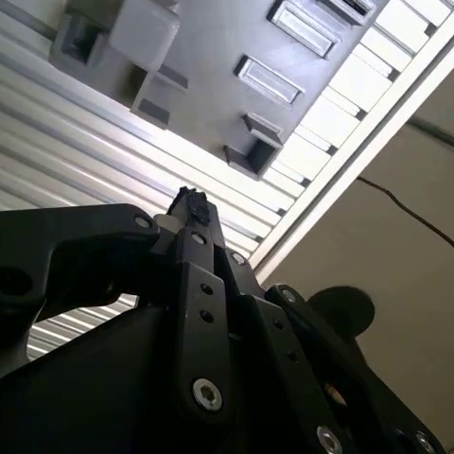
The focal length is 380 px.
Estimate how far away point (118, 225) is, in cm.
10.0
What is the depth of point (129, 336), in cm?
7.7
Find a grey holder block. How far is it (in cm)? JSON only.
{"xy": [147, 27], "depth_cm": 17.6}
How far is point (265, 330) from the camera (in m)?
0.086
